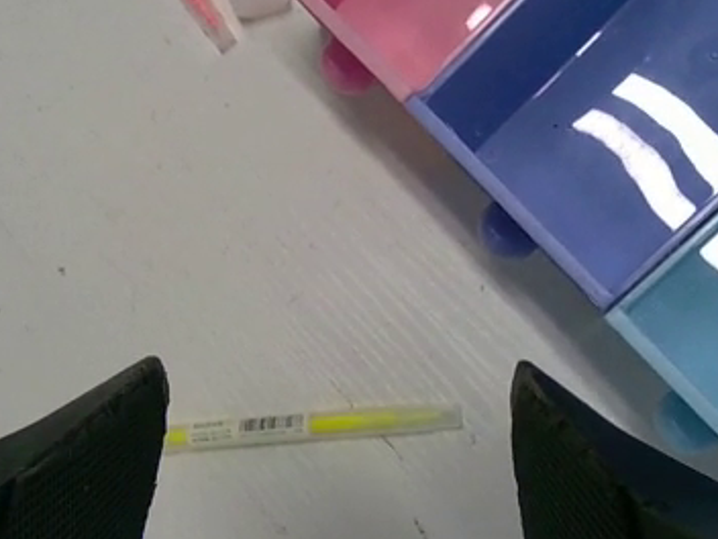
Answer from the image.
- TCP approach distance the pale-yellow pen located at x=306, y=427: 6 cm
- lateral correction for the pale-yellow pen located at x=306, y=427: left
